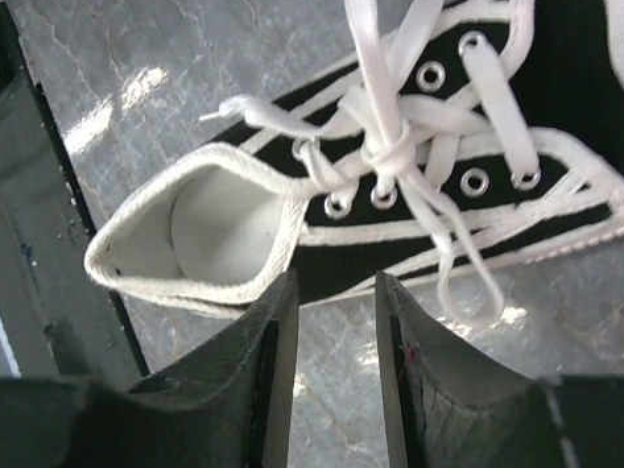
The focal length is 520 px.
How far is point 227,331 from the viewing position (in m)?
0.10

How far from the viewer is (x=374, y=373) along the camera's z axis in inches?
9.58

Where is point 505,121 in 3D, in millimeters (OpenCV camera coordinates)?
(58, -34, 150)

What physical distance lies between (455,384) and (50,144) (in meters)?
0.33

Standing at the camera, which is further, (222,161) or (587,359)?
(587,359)

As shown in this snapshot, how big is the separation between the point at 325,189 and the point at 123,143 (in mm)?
192

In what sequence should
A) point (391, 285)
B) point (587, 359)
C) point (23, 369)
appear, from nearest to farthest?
point (391, 285) < point (587, 359) < point (23, 369)

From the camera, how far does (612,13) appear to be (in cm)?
14.3

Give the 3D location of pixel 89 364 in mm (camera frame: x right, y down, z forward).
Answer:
(-143, 84, 343)

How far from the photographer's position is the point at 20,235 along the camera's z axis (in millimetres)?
363

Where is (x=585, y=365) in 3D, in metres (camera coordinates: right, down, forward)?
(0.107, 0.052, 0.196)

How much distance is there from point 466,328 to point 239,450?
0.17m

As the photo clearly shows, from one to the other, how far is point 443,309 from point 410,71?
108 millimetres

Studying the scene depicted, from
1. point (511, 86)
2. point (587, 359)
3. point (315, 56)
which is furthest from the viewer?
point (315, 56)

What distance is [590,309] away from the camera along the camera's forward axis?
0.19 metres

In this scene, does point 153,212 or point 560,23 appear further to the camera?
point 153,212

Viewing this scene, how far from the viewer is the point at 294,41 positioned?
0.24 metres

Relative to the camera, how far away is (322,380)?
25.9 centimetres

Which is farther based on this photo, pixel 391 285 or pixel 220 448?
pixel 391 285

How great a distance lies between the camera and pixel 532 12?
14.8 cm

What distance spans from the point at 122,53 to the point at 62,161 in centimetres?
8.5

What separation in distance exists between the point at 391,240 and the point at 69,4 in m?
0.27

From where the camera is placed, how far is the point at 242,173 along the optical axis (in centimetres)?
16.2
